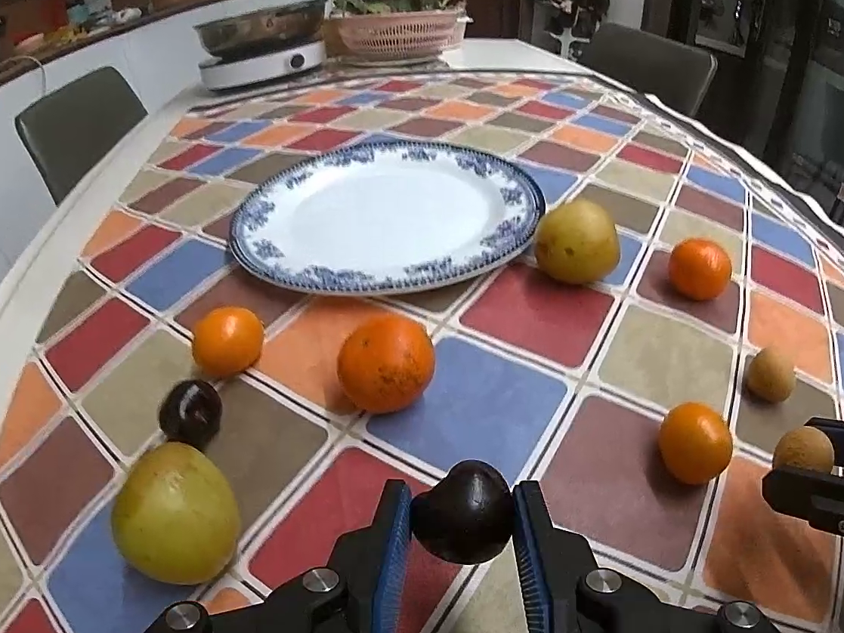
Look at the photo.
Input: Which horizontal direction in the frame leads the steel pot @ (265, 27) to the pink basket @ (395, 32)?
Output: right
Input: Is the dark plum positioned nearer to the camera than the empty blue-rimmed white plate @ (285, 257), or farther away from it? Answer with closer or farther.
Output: closer
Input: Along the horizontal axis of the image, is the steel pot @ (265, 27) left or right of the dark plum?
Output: left
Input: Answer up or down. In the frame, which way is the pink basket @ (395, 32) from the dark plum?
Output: up
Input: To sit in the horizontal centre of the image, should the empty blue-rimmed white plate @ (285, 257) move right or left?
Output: right
